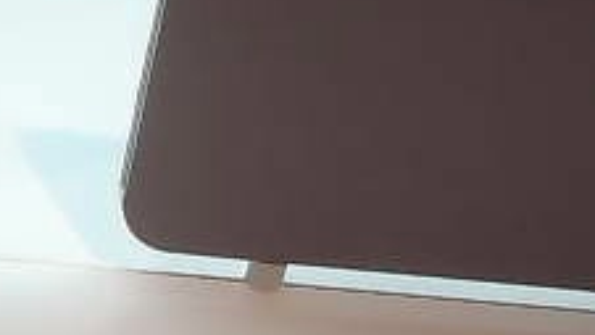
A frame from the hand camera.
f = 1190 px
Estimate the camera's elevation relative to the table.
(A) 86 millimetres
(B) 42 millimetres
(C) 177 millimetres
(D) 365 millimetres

(D)

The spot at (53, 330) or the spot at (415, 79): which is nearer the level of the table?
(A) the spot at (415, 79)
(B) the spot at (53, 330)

(B)

